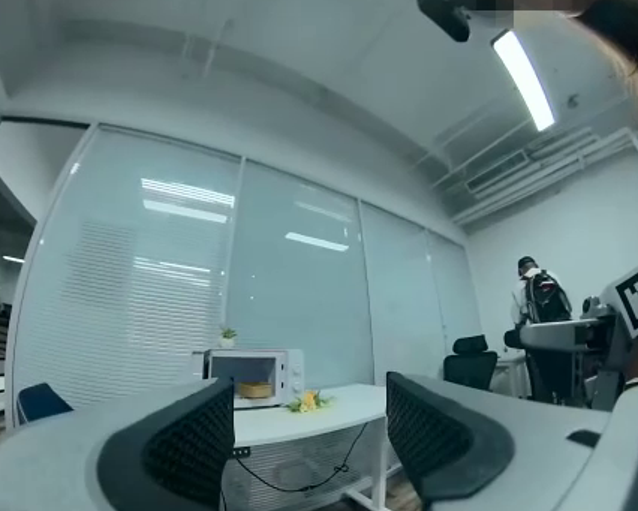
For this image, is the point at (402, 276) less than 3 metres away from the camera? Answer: Yes.
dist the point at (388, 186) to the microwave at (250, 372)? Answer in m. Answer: 2.24 metres.
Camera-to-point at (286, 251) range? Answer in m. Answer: 1.47 metres.
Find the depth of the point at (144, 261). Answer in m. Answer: 1.00 metres.
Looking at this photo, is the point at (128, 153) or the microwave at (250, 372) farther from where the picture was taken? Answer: The point at (128, 153).
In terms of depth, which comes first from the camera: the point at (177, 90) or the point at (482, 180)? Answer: The point at (177, 90).
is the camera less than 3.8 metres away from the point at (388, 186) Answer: Yes.
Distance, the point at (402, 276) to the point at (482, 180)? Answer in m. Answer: 2.12 metres.
